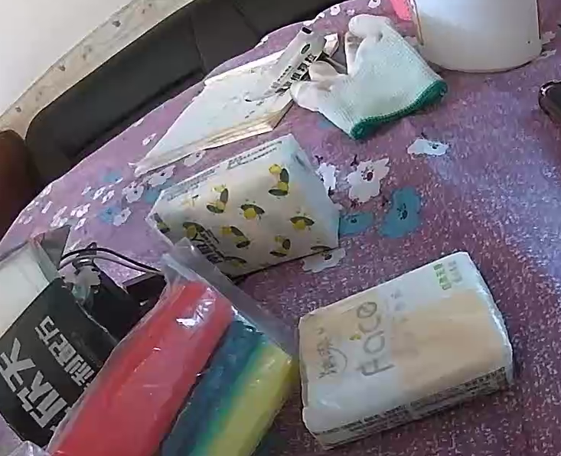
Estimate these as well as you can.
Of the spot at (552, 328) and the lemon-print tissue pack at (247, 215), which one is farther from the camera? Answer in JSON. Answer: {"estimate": "lemon-print tissue pack at (247, 215)"}
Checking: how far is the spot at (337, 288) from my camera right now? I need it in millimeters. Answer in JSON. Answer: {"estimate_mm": 190}
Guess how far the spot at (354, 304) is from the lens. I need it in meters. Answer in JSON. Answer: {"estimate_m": 0.156}
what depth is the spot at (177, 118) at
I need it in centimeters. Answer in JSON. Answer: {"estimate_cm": 53.3}
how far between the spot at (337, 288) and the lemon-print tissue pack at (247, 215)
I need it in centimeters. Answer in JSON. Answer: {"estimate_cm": 5.0}
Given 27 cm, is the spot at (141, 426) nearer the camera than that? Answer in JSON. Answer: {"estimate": true}
